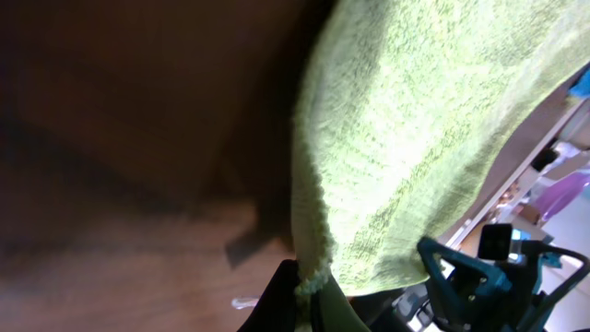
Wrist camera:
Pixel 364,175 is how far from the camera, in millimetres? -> 138 mm
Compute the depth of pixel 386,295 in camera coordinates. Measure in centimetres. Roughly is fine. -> 40 cm
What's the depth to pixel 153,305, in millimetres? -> 98 mm
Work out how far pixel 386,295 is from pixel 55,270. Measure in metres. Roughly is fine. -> 0.41 m
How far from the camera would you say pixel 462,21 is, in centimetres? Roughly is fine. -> 12 cm
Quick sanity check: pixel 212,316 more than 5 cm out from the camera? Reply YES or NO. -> YES
